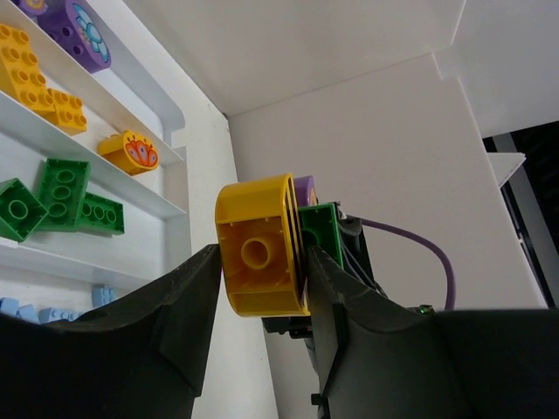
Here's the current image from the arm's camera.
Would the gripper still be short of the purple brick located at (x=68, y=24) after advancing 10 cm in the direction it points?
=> Yes
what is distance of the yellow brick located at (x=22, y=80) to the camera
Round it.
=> 25 cm
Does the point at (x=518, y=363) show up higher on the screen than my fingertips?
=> No
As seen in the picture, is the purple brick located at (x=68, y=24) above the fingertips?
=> Yes
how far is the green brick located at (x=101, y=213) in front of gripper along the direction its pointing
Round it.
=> 12 cm
